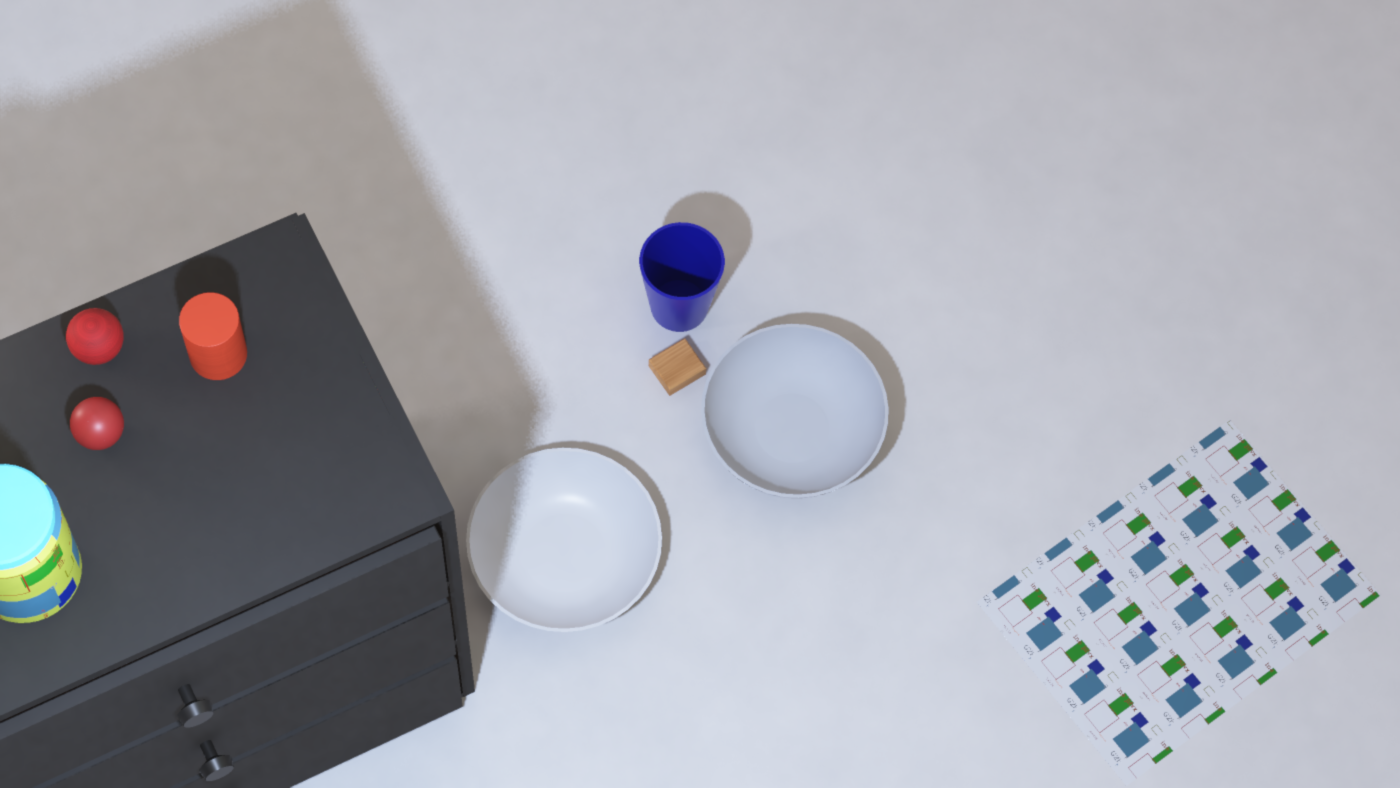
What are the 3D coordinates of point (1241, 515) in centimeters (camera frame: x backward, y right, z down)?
(-297.7, 48.9, 11.0)

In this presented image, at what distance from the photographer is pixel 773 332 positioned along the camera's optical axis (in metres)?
2.99

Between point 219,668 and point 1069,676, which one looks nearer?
point 219,668

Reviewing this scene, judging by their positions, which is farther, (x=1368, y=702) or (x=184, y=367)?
(x=1368, y=702)

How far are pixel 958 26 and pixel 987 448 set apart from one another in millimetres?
434

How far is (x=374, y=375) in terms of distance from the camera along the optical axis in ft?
8.22

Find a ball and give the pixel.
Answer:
(94, 336)

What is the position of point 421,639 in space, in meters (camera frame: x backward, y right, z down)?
(-2.660, -0.225, 0.198)

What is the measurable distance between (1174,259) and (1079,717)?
18.02 inches

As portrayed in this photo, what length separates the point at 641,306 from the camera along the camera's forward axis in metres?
3.04

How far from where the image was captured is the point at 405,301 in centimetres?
303.4

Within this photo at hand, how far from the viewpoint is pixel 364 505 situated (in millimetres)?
2467

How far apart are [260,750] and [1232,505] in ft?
2.97

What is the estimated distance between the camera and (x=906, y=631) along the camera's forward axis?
2.93 m

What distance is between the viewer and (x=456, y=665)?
276.3cm

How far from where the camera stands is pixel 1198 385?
3025 mm

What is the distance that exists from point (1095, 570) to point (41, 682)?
99.9 cm

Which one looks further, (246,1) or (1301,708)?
(246,1)
